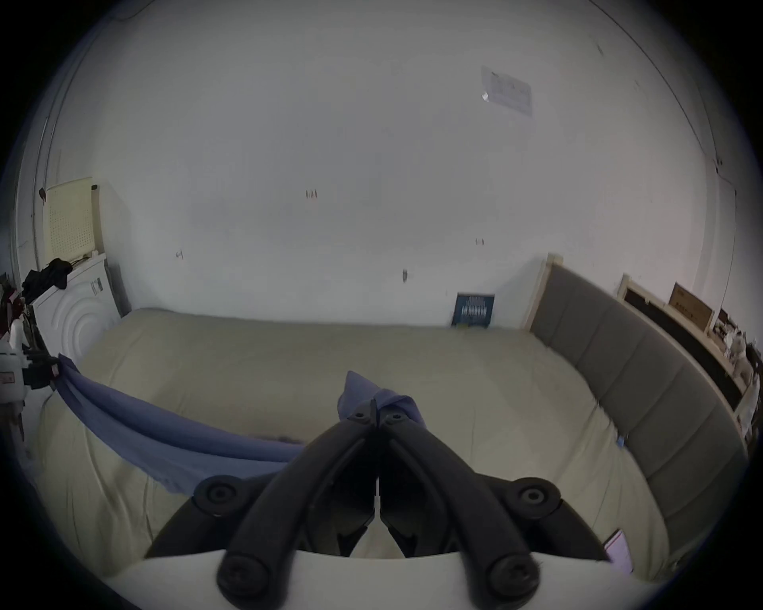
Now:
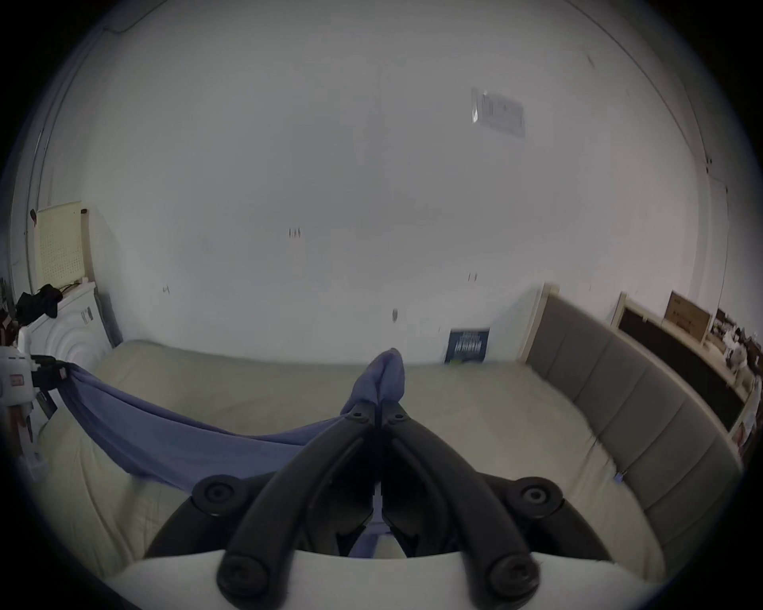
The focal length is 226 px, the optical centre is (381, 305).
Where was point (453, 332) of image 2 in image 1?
[460, 296]
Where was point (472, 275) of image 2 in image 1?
[478, 241]
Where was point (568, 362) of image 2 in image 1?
[570, 328]
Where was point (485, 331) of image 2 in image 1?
[491, 297]
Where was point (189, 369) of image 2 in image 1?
[200, 330]
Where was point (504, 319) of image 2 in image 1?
[509, 286]
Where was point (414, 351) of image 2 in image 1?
[422, 313]
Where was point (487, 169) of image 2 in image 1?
[494, 143]
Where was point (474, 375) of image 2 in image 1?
[480, 340]
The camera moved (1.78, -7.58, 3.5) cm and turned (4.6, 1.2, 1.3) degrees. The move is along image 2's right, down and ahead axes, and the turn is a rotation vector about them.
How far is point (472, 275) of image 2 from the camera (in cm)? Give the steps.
Match in image 1: (478, 241)
Lens distortion: too large to triangulate
Depth by eye ≈ 74.7 cm
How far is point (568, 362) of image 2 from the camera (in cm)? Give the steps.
Match in image 1: (570, 328)
Lens distortion: too large to triangulate
Depth by eye ≈ 57.0 cm
